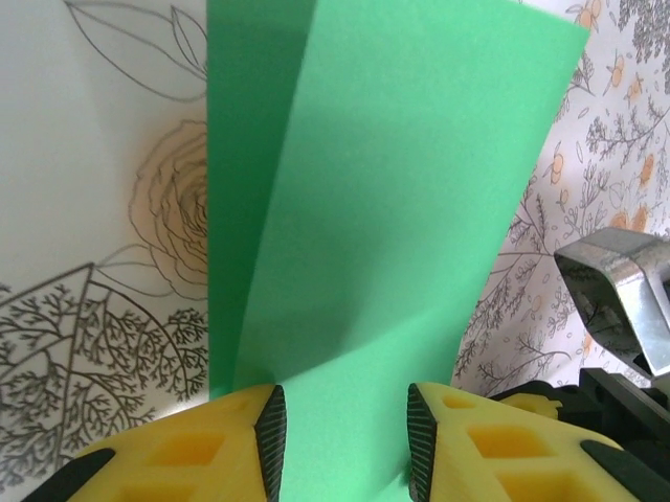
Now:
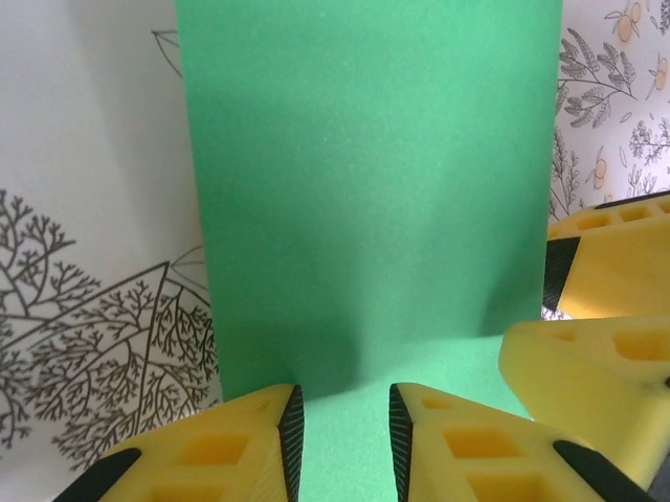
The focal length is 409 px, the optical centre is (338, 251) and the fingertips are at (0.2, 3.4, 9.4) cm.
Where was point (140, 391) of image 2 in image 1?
[63, 404]
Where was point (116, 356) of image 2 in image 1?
[33, 367]
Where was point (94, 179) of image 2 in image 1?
out of view
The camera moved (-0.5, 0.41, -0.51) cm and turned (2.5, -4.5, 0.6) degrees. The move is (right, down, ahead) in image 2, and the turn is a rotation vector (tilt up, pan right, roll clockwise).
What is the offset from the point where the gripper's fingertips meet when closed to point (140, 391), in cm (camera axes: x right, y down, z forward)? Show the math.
Match in image 1: (63, 404)
Lens distortion: small
Corrected for the turn = (63, 404) rotated by (-2.5, 4.5, -0.6) degrees = (105, 419)
Shift in x = 105 - 140 = -35 px
Pixels from centre = 105 - 338 = -233 px
Depth = (focal length · move right - pixels from centre · move ahead) / shift = (409 · (-0.5) - (-233) · (-0.51)) / (-35) = (-204.5 - 118.83) / (-35) = -323.33 / (-35) = 9.2 cm
Right of the camera = (x - centre x) · depth / focal length = (140 - 338) · 9.2 / 409 = -4.5 cm
Down from the camera = (y - centre y) · depth / focal length = (391 - 251) · 9.2 / 409 = 3.1 cm
Offset = (right, down, depth) - fingertips = (-4.5, 3.1, 9.2) - (0.2, 3.4, 9.4) = (-4.7, -0.3, -0.2) cm
Between the fingers? maybe
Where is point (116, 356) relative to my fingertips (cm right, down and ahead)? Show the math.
Match in image 1: (33, 367)
Lens distortion: small
Corrected for the turn = (33, 367) rotated by (-2.5, 4.5, -0.6) degrees = (78, 383)
Shift in x = 78 - 116 = -38 px
Pixels from centre = 78 - 338 = -260 px
Depth = (focal length · move right - pixels from centre · move ahead) / shift = (409 · (-0.5) - (-260) · (-0.51)) / (-38) = (-204.5 - 132.6) / (-38) = -337.1 / (-38) = 8.9 cm
Right of the camera = (x - centre x) · depth / focal length = (116 - 338) · 8.9 / 409 = -4.8 cm
Down from the camera = (y - centre y) · depth / focal length = (356 - 251) · 8.9 / 409 = 2.3 cm
Offset = (right, down, depth) - fingertips = (-4.8, 2.3, 8.9) - (0.2, 3.4, 9.4) = (-5.0, -1.1, -0.5) cm
Between the fingers? no
